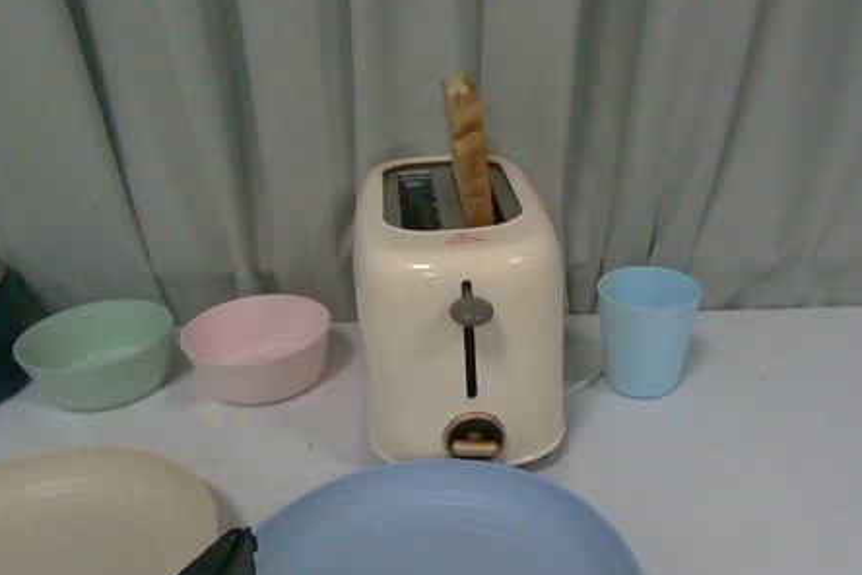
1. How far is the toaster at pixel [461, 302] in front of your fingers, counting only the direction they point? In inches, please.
12.6 in.
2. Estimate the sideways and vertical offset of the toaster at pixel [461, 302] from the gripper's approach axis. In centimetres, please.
Left 1.8 cm, down 12.2 cm.
